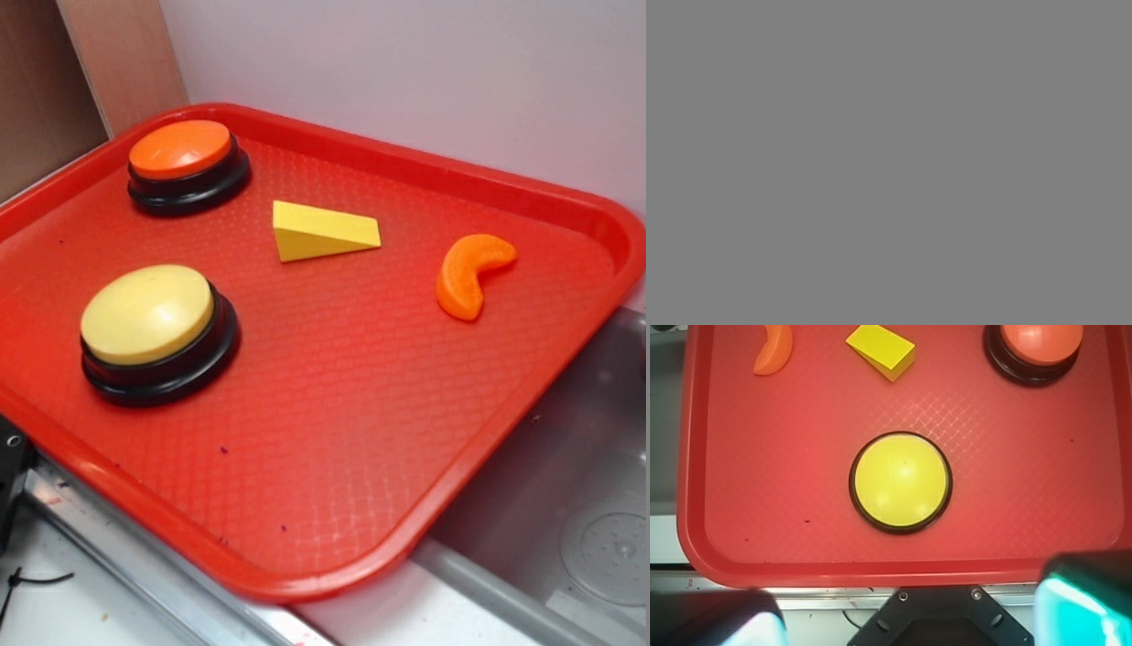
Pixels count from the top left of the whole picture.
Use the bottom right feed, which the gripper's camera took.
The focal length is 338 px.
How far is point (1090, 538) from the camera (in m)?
0.290
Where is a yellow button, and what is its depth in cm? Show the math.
Position in the image: (899, 481)
Edges: (850, 483), (952, 483)
Size in the image = 952 - 850 = 102 px
Actual size: about 8.1 cm
Distance = focal length * actual size / size in the image = 338 * 8.1 / 102 = 26.8 cm
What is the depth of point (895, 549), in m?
0.289
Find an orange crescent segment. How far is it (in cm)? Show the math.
Position in the image: (772, 344)
Edges: (765, 343), (792, 349)
Size in the image = sqrt((792 - 765)^2 + (349 - 343)^2) = 28 px
Actual size: about 2.3 cm
Distance = focal length * actual size / size in the image = 338 * 2.3 / 28 = 27.8 cm
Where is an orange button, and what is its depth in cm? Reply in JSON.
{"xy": [1040, 330], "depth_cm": 26.7}
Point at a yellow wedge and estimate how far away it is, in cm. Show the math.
Position in the image: (882, 348)
Edges: (868, 363), (894, 333)
Size in the image = sqrt((894 - 868)^2 + (363 - 333)^2) = 40 px
Actual size: about 3.3 cm
Distance = focal length * actual size / size in the image = 338 * 3.3 / 40 = 27.9 cm
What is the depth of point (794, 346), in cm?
30.1
